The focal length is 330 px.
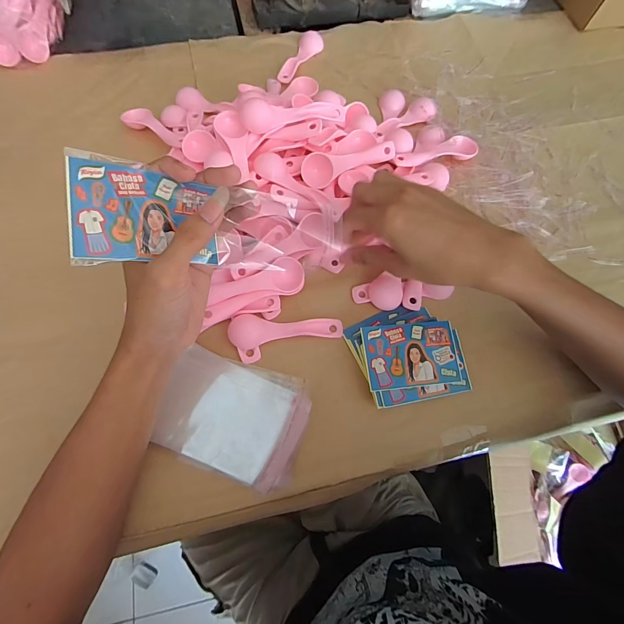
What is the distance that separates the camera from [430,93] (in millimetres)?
446

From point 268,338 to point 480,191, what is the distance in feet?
1.018

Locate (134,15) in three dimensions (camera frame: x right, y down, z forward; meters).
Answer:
(-0.268, -0.447, 0.492)

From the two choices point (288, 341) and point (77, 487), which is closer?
point (77, 487)

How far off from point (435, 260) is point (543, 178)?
287 millimetres

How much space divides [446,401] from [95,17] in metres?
0.709

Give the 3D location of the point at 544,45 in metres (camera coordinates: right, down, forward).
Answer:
(0.368, -0.422, 0.517)

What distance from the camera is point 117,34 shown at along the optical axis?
47.5 centimetres

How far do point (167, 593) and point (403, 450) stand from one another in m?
1.138

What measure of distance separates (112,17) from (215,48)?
0.166 m

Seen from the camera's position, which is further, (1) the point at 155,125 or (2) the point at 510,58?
(2) the point at 510,58

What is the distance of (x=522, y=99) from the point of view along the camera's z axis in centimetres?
45.6

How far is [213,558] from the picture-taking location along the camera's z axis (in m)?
0.555

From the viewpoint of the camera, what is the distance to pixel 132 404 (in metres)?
0.242

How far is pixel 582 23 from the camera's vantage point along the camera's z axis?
0.523 m

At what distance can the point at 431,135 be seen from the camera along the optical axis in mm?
413

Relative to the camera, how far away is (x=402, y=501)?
21.59 inches

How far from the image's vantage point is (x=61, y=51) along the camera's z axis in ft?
1.495

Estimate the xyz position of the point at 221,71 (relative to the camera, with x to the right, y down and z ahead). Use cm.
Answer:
(-12.8, -34.1, 46.3)

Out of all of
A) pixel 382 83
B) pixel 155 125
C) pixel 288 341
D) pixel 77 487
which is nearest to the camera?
pixel 77 487

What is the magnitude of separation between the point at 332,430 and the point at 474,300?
205 mm

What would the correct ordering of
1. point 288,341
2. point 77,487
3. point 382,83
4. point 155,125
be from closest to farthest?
point 77,487 → point 288,341 → point 155,125 → point 382,83

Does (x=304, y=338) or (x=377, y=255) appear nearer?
(x=377, y=255)
